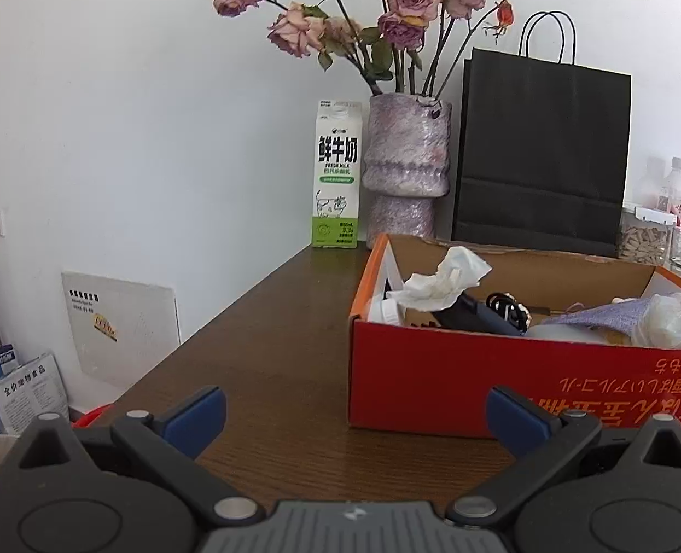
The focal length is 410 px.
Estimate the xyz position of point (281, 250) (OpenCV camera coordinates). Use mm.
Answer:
(-115, -50, 789)

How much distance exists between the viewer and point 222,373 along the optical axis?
11.33 inches

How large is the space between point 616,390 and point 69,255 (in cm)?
118.8

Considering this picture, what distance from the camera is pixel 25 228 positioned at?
0.976m

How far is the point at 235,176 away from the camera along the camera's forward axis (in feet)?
2.523

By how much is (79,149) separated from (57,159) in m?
0.107

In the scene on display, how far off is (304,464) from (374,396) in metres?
0.054

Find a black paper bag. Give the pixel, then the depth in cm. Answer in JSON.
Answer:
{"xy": [543, 156], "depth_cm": 52.6}

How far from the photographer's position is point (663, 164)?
1.816 feet

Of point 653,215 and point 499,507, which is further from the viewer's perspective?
point 653,215

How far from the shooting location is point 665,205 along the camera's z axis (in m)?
0.538

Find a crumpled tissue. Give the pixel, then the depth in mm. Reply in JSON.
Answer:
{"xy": [447, 278], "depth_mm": 252}

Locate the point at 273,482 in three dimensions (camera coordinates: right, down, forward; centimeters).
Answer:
(-3.5, 10.5, 18.8)

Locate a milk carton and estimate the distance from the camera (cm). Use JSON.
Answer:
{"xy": [337, 176], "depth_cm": 61.9}

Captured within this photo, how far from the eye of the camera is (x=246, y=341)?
1.110 ft

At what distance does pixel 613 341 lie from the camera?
10.01 inches

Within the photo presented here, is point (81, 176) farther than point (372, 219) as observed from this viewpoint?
Yes

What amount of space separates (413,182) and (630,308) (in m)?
0.362

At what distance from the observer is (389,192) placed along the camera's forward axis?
580mm

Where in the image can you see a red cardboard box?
[523,388]

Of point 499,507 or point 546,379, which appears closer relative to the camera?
point 499,507
